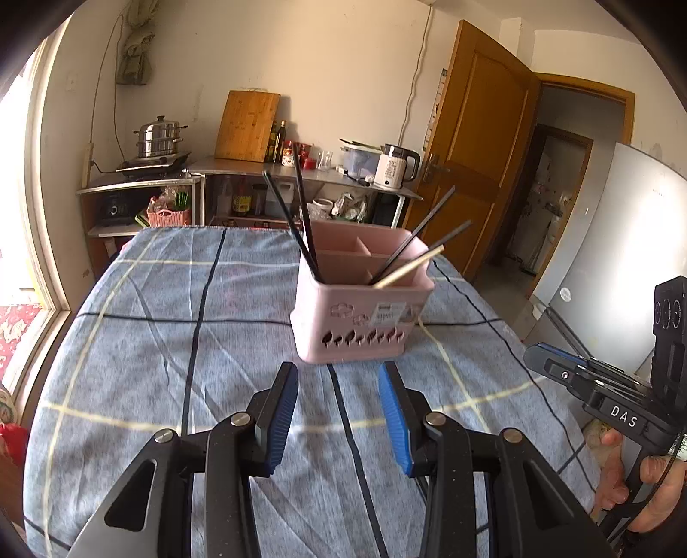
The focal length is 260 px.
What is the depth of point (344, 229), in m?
0.322
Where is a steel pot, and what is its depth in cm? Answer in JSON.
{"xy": [158, 138], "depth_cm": 89.1}
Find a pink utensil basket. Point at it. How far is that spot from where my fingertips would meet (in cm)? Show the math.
Where the fingertips would meet: at (339, 369), depth ≈ 13.1 cm
Pink utensil basket: at (342, 320), depth ≈ 28.9 cm
Forward = object depth − fingertip depth = 28.9 − 13.1 = 15.8 cm
Right of the fingertips ≈ 0.2 cm
Down from the fingertips ≈ -1.3 cm
Distance = √(forward² + right² + down²) = √(15.8² + 0.2² + (-1.3)²) = 15.9 cm
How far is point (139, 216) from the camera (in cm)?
100.8
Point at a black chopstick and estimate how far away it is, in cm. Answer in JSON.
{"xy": [301, 247], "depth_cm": 24.1}
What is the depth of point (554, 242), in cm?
209.6
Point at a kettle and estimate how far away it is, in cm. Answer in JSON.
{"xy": [394, 157], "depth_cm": 116.5}
